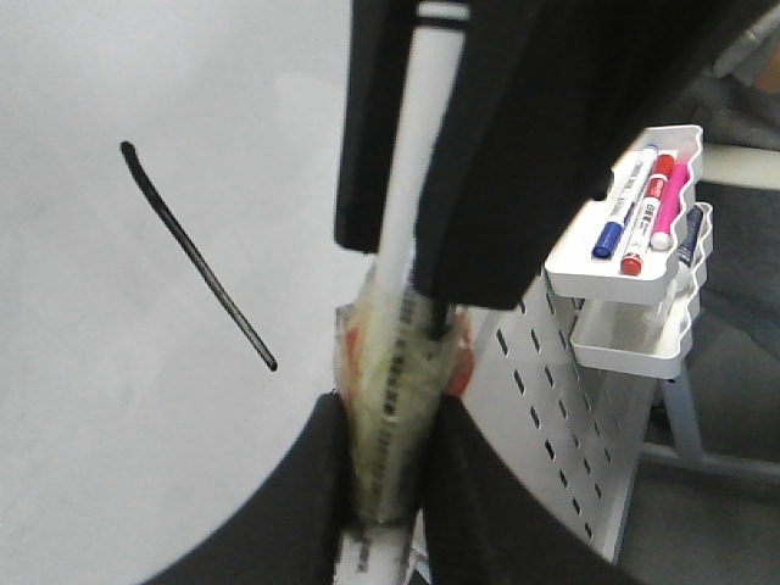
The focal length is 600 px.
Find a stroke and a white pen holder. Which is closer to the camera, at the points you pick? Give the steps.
Stroke: pixel (194, 257), depth: about 20.5 cm
White pen holder: pixel (614, 285), depth: about 44.0 cm
Compare the depths: 20.5 < 44.0
Closer: stroke
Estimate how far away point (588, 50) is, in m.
0.077
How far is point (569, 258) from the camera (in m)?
0.471
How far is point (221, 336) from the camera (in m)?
0.215
